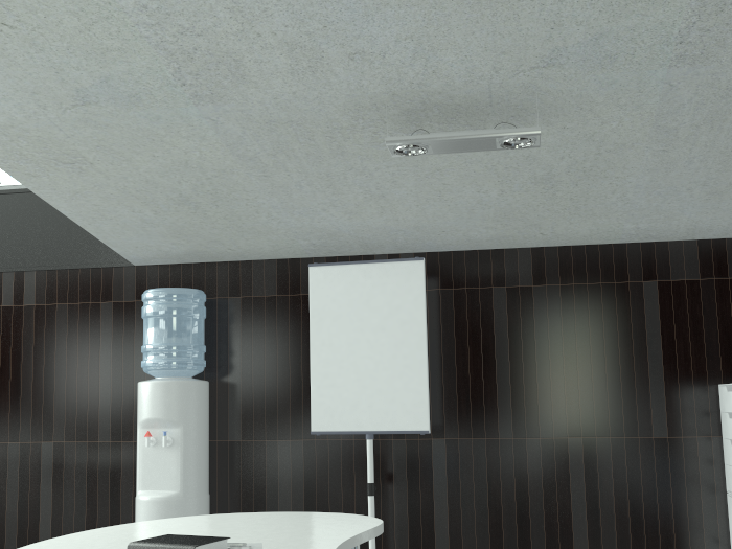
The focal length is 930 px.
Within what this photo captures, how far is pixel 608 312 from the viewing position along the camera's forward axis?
5316 mm

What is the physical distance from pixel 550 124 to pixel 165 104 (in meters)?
1.59

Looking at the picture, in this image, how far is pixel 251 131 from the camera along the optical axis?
3978 mm

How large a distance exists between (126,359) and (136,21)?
3031mm

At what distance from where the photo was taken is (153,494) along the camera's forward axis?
5155 mm

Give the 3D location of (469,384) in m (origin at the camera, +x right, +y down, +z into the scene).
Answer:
(0.60, 0.64, 5.39)

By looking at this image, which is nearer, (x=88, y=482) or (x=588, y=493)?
(x=588, y=493)

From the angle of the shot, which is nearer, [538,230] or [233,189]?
[233,189]

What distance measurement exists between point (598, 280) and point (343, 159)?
74.6 inches

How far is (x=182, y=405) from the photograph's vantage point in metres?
5.20

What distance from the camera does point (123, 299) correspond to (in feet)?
19.1

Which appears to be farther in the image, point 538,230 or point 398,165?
point 538,230

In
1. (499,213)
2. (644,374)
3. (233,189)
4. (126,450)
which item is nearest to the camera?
(233,189)

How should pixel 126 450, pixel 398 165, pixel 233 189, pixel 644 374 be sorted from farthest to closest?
pixel 126 450 → pixel 644 374 → pixel 233 189 → pixel 398 165

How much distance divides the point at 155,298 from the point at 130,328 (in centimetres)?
58

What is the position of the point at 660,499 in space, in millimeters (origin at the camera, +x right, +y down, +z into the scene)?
(1623, 1241, 5135)

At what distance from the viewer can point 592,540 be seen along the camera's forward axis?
5.17 metres

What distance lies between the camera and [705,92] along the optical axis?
11.9 feet

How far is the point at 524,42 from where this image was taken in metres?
3.30

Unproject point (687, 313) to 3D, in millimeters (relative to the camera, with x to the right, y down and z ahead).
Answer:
(1802, 218, 5246)

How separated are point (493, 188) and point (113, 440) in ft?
9.38

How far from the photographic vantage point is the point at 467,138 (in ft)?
11.9

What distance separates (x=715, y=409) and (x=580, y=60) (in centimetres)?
258
